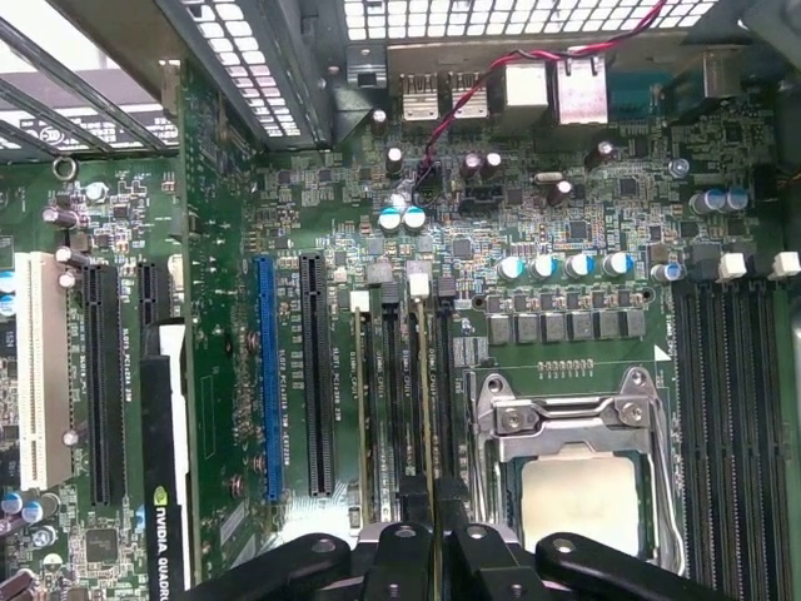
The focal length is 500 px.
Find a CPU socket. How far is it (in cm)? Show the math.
Pixel: (571, 463)
Edge pixels: (471, 475), (668, 469)
Apparent size = √((668 − 471)² + (475 − 469)²) = 197 px
Actual size ≈ 7.5 cm
Distance = focal length × actual size / apparent size = 500 × 7.5 / 197 = 19.0 cm
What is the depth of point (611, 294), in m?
0.193
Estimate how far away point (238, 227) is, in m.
0.159
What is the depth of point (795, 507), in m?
0.190
